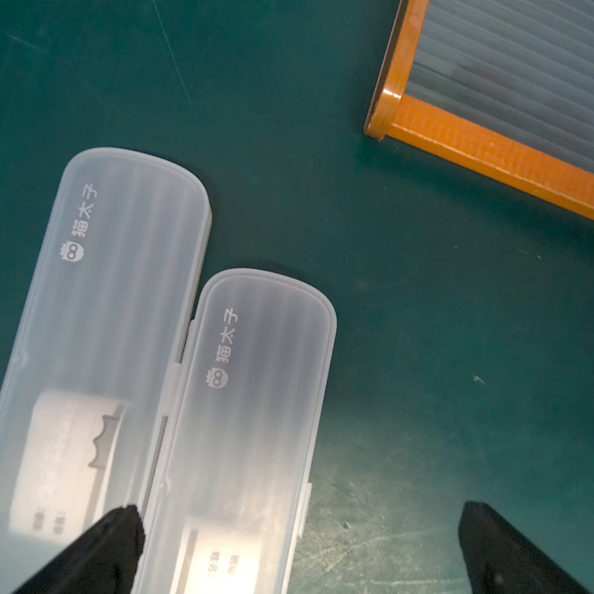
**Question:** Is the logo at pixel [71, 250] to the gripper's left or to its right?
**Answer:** left

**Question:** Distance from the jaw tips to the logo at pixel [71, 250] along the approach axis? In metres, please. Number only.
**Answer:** 0.097

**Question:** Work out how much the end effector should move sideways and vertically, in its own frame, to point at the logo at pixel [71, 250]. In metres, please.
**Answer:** 0.115 to the left, 0.040 up

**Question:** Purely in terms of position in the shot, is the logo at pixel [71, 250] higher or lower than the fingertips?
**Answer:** higher

